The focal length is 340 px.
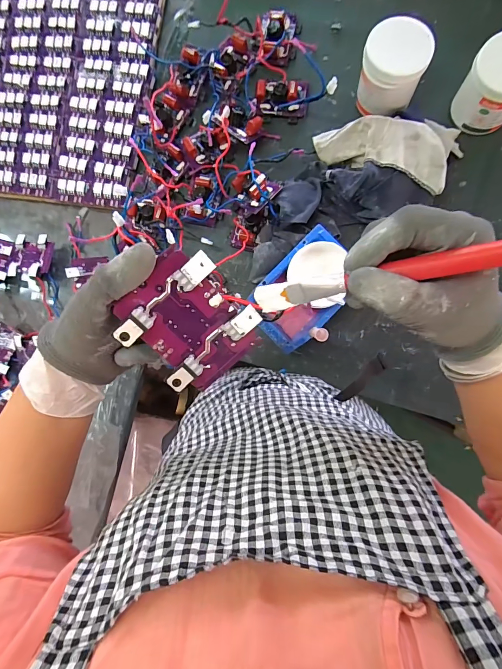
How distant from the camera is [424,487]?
9.15 inches

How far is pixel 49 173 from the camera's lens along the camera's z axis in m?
0.667

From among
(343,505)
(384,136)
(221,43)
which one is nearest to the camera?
(343,505)

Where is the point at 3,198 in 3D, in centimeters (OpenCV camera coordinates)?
(-51.1, -28.1, 70.0)

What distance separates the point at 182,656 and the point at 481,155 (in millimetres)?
738

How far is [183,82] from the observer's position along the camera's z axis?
24.78 inches

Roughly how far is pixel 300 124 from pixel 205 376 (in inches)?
22.11

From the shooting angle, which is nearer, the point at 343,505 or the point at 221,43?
the point at 343,505

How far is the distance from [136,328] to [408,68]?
56.0cm

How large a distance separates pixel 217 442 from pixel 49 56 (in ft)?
2.745

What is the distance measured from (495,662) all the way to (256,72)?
80.1cm

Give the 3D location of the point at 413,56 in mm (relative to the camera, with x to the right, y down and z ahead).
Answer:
(238, -405, 494)

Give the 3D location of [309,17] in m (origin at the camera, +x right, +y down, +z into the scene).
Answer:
(0.109, -0.585, 0.625)

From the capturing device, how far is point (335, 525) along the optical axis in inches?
7.85

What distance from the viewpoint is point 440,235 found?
0.619 ft

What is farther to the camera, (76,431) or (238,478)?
(76,431)

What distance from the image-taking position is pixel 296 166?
619 mm

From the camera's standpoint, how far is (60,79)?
674 millimetres

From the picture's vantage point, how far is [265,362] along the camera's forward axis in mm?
613

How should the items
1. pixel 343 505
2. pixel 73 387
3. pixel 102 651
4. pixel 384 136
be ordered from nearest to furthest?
1. pixel 102 651
2. pixel 343 505
3. pixel 73 387
4. pixel 384 136

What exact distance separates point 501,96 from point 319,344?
455 millimetres

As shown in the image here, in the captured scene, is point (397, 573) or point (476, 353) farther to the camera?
point (476, 353)

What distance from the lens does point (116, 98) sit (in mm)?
656
